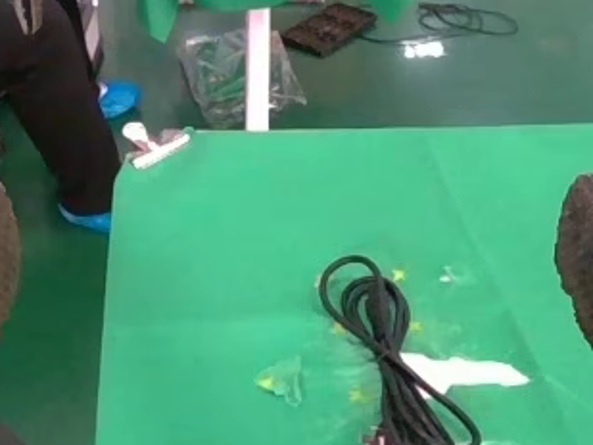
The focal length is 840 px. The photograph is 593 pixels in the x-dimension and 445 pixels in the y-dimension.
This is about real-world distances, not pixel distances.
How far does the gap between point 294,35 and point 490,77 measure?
2.214 feet

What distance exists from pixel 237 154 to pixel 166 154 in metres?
0.075

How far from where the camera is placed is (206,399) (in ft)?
2.095

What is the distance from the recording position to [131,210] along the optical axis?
802mm

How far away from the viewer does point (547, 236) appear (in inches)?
31.46

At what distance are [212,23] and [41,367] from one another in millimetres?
1503

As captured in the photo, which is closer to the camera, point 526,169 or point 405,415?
point 405,415

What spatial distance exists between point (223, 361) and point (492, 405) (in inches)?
8.03

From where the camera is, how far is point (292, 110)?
2441mm

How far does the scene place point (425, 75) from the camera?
260.8cm

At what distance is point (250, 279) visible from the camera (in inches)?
29.11

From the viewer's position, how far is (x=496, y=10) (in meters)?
2.929

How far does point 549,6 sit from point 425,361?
8.438ft

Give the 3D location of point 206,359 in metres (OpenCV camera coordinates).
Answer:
(-0.072, 0.107, 0.669)

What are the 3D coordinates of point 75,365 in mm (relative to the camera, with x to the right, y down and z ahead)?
(-432, 277, 1632)

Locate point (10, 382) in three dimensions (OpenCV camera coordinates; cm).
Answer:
(-54.9, 30.6, 159.6)

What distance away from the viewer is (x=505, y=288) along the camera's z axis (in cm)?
74.4

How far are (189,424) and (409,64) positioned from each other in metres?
2.183

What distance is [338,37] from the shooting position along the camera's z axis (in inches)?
111.03

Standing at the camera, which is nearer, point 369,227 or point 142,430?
point 142,430

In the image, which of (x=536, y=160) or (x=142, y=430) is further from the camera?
(x=536, y=160)
